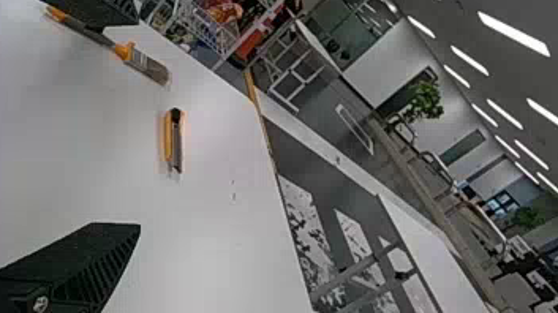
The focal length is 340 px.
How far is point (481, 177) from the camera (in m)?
7.406
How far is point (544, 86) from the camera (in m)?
4.873
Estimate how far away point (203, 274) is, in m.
0.422
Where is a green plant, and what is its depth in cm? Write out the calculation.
Location: (424, 108)
Edge pixels: (417, 83), (424, 117)
Apparent size = sqrt((424 - 417)^2 + (117 - 83)^2) = 35 px
Physical size ≈ 72.6 cm
Depth = focal length * physical size / apparent size = 340 * 72.6 / 35 = 705.3 cm
